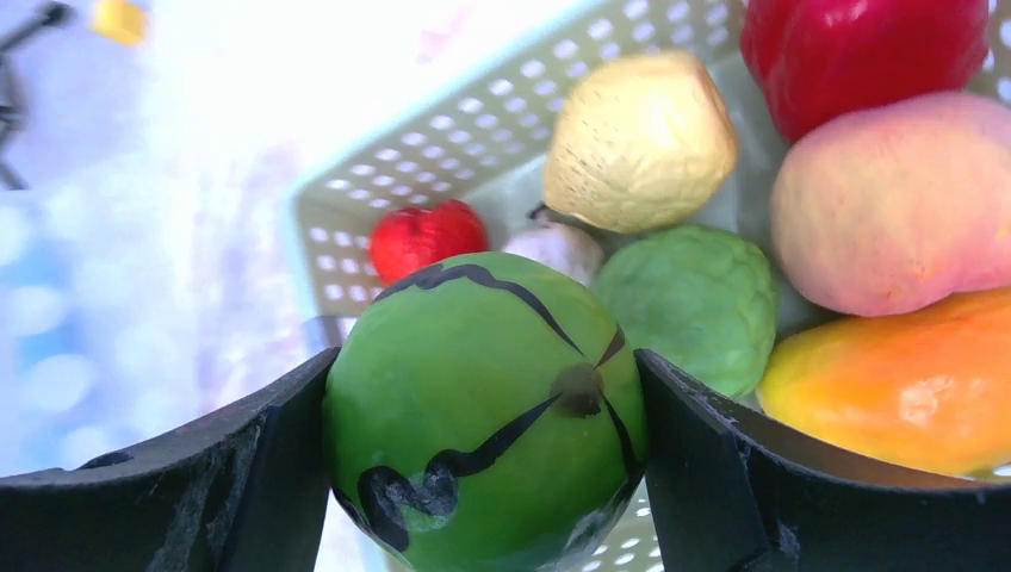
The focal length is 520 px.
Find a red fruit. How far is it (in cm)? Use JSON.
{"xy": [419, 235], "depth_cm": 23.7}
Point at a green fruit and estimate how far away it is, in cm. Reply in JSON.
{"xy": [485, 411], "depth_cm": 9.2}
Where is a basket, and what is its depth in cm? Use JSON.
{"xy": [461, 148], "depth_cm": 24.6}
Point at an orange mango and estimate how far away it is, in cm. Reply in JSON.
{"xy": [889, 384], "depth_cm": 16.7}
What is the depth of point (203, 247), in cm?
38.1
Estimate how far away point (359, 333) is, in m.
0.11
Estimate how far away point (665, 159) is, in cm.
18.9
